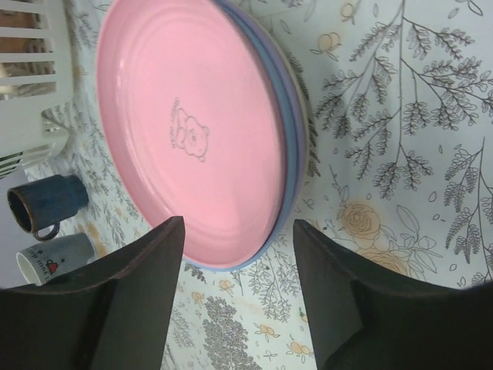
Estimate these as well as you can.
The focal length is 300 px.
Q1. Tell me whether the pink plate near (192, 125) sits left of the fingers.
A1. Yep

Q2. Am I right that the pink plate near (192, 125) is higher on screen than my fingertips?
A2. Yep

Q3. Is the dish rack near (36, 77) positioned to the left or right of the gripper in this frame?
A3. Left

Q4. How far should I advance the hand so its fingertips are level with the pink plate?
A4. 10.0 cm

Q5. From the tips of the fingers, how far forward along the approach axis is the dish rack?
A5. 20.0 cm

